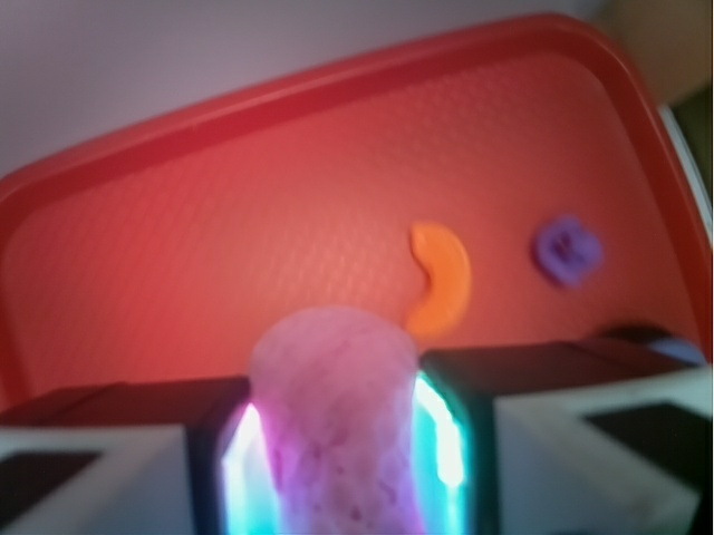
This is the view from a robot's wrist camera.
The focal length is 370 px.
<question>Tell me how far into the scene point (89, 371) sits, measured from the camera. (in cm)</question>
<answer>Its depth is about 19.1 centimeters.</answer>
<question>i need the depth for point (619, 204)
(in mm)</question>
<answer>Roughly 215 millimeters from the viewpoint.</answer>
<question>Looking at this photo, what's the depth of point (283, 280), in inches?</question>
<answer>Approximately 7.9 inches.</answer>
